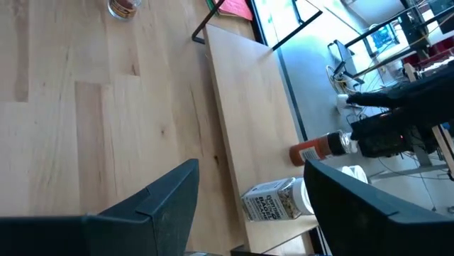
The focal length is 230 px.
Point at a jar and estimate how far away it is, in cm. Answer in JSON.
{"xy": [118, 10], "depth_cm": 35.1}
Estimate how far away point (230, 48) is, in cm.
45.1
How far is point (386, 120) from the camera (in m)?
2.63
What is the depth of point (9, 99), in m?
0.24
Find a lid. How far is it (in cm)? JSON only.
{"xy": [300, 191], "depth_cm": 26.9}
